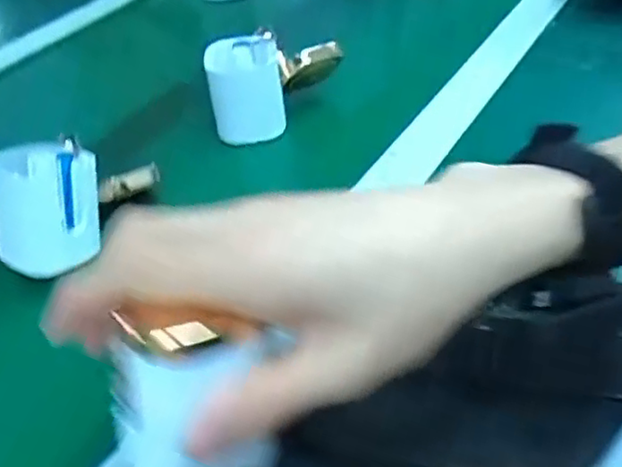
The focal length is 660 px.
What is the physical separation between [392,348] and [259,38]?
0.348 metres

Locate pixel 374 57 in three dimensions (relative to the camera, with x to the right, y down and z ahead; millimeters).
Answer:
(159, -439, 1653)

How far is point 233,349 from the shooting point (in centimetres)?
21.9

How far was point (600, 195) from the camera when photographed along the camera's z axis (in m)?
0.243

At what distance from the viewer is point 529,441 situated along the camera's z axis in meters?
0.291

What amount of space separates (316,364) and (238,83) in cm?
30.2

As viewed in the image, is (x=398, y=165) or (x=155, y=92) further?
(x=155, y=92)

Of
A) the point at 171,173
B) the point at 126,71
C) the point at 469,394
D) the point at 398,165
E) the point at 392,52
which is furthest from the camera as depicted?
the point at 392,52

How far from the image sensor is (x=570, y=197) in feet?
0.792

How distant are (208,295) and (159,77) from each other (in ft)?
2.366

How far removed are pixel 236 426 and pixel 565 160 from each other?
0.161 m

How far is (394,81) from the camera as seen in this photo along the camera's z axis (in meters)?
1.733

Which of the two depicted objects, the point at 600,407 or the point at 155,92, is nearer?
the point at 600,407

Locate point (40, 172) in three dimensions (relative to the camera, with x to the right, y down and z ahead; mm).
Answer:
(-163, -37, 398)

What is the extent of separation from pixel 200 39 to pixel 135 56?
0.091 m

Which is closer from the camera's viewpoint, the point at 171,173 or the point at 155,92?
the point at 171,173

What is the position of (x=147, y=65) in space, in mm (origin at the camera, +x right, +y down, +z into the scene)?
(-215, -220, 869)

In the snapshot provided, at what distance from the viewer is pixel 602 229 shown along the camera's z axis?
0.801 ft

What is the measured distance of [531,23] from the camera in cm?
67.2

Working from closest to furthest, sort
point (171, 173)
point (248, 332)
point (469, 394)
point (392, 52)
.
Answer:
point (248, 332), point (469, 394), point (171, 173), point (392, 52)

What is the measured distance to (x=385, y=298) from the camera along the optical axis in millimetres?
223

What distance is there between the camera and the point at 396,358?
22.6cm

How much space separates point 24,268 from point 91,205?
54mm
